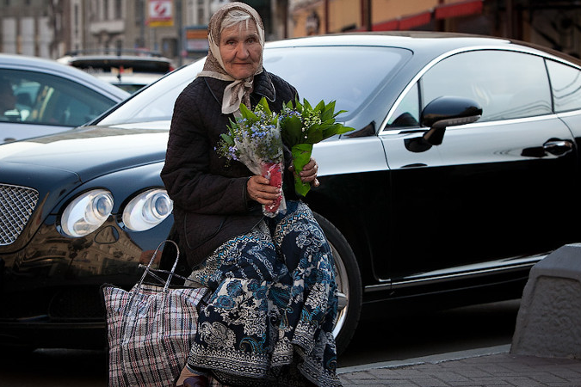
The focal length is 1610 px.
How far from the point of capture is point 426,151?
8012 millimetres

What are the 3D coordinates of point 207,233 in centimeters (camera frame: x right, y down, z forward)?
(-30, 15, 588)

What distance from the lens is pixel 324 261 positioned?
5.87 metres

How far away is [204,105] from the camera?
5.92 meters

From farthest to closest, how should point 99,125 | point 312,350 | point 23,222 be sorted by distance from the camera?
point 99,125, point 23,222, point 312,350

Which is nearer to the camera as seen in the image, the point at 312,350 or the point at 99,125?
the point at 312,350

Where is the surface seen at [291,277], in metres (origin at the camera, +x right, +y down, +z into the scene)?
(0.00, 0.30, 5.85)

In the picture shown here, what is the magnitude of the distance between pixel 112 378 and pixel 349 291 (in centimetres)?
168

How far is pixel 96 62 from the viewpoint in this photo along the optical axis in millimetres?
17894

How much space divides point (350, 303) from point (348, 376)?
54 centimetres

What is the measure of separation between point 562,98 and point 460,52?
0.88m

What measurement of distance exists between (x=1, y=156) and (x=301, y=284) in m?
2.31

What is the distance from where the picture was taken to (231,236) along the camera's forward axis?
583cm

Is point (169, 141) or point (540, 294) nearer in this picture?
point (169, 141)

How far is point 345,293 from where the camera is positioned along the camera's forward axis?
7240 millimetres

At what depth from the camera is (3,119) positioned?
12198mm

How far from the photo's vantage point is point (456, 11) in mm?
31779

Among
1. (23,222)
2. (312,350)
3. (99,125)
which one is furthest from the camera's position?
(99,125)

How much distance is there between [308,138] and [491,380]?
62.9 inches

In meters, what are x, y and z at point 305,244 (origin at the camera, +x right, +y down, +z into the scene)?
(0.05, 0.19, 5.86)

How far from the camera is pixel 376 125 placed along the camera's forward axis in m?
7.85

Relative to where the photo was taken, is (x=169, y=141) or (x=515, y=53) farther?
(x=515, y=53)

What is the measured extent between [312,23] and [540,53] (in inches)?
1859
